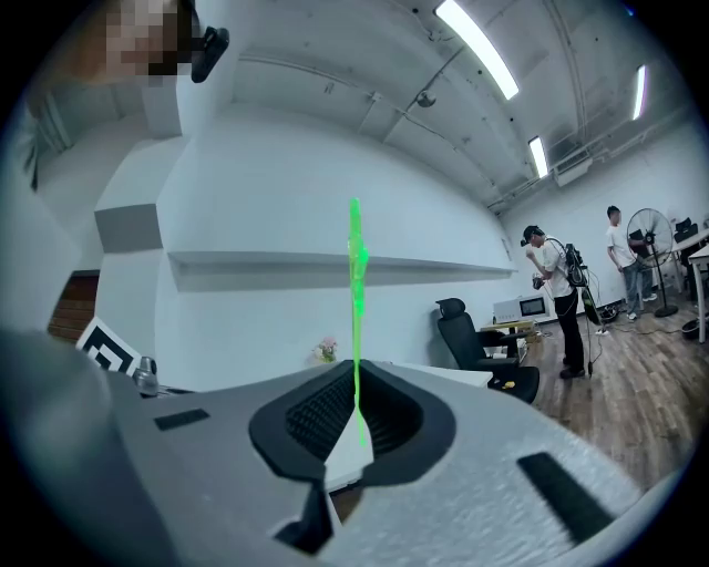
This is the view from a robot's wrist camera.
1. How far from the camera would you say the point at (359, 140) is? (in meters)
1.530 meters
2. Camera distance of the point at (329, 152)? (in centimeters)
123.6 centimeters
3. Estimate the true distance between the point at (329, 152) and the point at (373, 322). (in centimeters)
144.5 centimeters
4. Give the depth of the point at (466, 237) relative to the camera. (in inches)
75.9 inches
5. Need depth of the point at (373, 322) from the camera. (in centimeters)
109.7 centimeters
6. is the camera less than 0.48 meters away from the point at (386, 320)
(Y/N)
N
